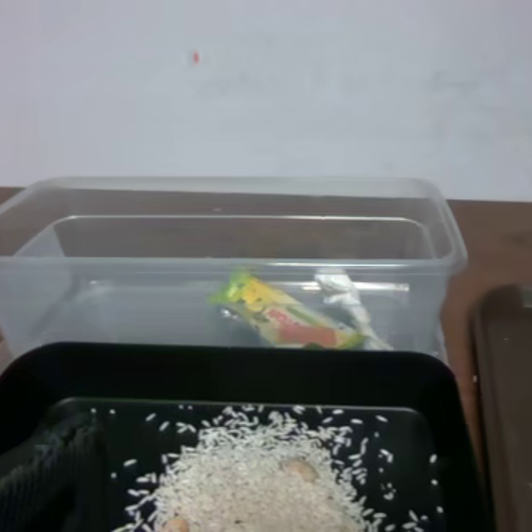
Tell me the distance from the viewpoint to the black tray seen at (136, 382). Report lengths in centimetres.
about 31.4 cm
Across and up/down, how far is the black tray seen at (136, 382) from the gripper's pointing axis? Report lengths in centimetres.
left: 12.5 cm, down: 13.4 cm
